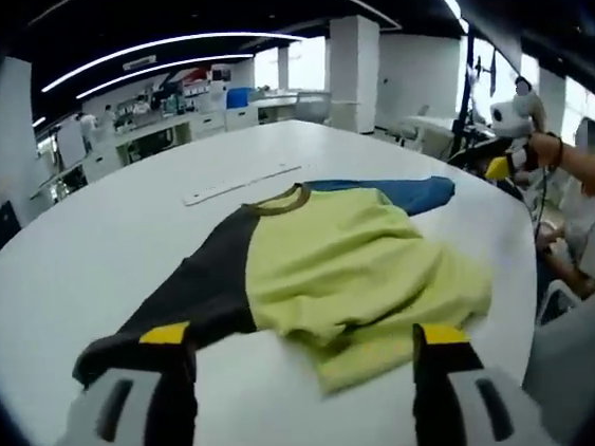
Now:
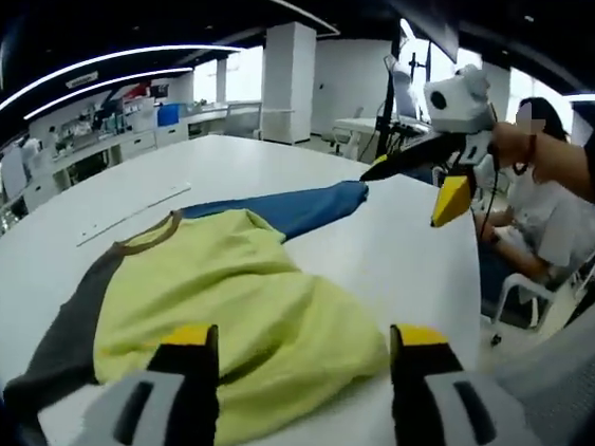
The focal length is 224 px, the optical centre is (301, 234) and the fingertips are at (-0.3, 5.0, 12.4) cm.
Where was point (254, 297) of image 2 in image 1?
[406, 252]
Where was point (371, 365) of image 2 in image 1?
[480, 304]
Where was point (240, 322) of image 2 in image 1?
[397, 272]
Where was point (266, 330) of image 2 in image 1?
[418, 277]
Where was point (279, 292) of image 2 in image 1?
[424, 249]
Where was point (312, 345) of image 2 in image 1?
[446, 288]
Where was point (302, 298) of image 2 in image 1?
[439, 256]
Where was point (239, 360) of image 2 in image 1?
[399, 300]
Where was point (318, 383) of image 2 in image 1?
[450, 314]
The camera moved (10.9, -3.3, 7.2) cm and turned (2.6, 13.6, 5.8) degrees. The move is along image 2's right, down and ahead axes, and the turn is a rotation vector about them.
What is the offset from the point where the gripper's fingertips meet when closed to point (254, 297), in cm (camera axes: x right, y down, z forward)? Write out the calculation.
Same point in image 1: (406, 252)
Lens distortion: too large to triangulate
Estimated depth: about 20.9 cm
Right of the camera: about -4.6 cm
Down from the camera: about 6.2 cm
Offset = (right, down, depth) - fingertips = (-4.6, 6.2, 20.9) - (-0.3, 5.0, 12.4) = (-4.3, 1.2, 8.5) cm
Would closing now pinch that exact spot? no
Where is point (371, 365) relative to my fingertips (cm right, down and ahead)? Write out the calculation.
Same point in image 1: (480, 304)
Lens distortion: large, but it mostly cancels out here
Corrected for the turn = (480, 304) rotated by (-2.6, -13.6, -5.8) degrees = (413, 291)
Shift in y = 291 - 365 = -74 px
Pixels from centre = 291 - 234 = 57 px
Depth = (focal length * move down - pixels from centre * move ahead) / shift = (224 * (-3.3) - 57 * 7.2) / (-74) = (-739.2 - 410.4) / (-74) = -1149.6 / (-74) = 15.5 cm
Right of the camera: about 5.8 cm
Down from the camera: about 10.8 cm
Offset = (right, down, depth) - fingertips = (5.8, 10.8, 15.5) - (-0.3, 5.0, 12.4) = (6.1, 5.8, 3.1) cm
Would closing now pinch that exact spot? no
